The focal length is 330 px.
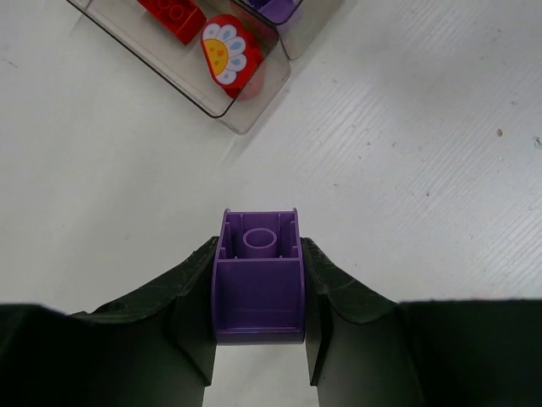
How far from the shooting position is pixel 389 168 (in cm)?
27.2

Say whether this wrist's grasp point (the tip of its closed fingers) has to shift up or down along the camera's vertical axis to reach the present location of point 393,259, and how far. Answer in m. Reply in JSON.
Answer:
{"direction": "down", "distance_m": 0.025}

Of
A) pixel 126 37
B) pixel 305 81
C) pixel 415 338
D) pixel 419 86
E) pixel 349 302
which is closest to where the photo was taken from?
pixel 415 338

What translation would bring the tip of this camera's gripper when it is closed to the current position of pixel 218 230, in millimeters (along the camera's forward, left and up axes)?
(155, 45, -4)

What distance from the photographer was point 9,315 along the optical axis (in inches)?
1.33

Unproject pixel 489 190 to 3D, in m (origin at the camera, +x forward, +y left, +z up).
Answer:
(0.255, -0.167, 0.014)

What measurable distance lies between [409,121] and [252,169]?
13.7 cm

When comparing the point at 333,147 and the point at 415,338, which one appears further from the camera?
the point at 333,147

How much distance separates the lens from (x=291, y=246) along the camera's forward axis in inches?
5.32

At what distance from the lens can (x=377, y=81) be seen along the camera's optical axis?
274 mm

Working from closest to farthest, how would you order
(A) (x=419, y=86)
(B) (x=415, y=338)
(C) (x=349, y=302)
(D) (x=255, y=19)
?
(B) (x=415, y=338) → (C) (x=349, y=302) → (D) (x=255, y=19) → (A) (x=419, y=86)

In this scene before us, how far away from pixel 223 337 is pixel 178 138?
0.790 ft

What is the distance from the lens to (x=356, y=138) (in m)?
0.278

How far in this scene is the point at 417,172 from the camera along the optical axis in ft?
0.875

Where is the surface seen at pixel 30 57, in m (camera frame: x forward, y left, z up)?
(0.352, 0.261, 0.162)

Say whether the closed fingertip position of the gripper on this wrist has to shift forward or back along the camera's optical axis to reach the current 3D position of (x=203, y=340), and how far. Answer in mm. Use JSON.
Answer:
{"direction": "back", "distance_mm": 49}

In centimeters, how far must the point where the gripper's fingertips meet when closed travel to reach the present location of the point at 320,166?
15.2

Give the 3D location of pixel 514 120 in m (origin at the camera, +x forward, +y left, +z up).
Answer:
(0.251, -0.185, 0.067)

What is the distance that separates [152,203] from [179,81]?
0.119 m

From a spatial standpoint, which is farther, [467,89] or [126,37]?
[126,37]

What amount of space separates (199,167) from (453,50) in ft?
0.770

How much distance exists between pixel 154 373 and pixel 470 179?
26.9 cm

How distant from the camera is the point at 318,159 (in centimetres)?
28.5

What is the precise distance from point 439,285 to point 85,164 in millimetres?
350

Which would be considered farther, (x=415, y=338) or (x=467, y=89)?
(x=467, y=89)

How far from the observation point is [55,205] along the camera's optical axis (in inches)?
13.59

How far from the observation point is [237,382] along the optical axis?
0.981 ft
